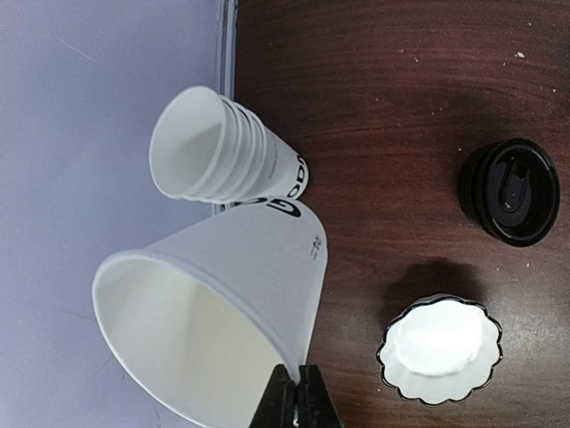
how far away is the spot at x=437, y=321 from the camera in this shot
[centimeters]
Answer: ~29.8 centimeters
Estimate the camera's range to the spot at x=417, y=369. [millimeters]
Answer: ~317 millimeters
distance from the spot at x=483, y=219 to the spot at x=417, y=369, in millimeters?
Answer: ~211 millimeters
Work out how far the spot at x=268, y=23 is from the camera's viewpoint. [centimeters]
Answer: ~33.7 centimeters
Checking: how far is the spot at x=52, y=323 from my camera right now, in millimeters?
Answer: ~211 millimeters
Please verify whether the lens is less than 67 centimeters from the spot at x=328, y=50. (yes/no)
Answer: yes
